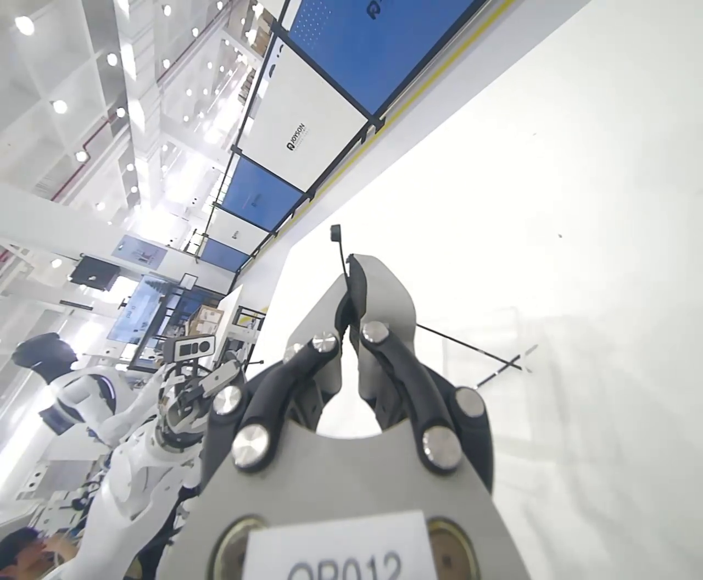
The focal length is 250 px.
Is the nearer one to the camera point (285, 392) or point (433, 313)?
point (285, 392)

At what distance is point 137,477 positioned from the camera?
0.343 m

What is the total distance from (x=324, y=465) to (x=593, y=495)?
0.183 meters

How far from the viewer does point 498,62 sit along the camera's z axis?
132.6 centimetres

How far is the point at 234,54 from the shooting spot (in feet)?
14.277

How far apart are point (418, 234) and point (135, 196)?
20.012 ft

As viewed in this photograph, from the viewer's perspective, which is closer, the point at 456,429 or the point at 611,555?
the point at 456,429

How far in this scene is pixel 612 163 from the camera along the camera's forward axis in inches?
8.13

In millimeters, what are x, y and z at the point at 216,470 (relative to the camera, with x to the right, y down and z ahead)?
(-34, 44, 54)

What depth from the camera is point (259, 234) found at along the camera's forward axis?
372.5 centimetres

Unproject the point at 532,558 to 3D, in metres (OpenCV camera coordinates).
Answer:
(0.099, 0.175, 0.148)

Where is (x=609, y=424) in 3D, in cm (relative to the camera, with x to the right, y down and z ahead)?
(14.4, 9.2, 14.7)

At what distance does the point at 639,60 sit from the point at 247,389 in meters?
0.394

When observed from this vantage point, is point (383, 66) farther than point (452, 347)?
Yes

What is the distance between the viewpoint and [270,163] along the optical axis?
8.812ft

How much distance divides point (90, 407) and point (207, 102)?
17.654 feet

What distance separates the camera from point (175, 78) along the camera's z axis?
13.632 ft

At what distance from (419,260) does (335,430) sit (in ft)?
0.891

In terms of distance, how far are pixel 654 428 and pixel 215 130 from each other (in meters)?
6.170

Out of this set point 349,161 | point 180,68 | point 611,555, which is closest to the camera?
point 611,555

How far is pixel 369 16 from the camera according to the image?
159.1 cm

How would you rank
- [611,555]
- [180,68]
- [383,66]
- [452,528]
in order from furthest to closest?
1. [180,68]
2. [383,66]
3. [611,555]
4. [452,528]

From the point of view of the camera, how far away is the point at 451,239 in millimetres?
321
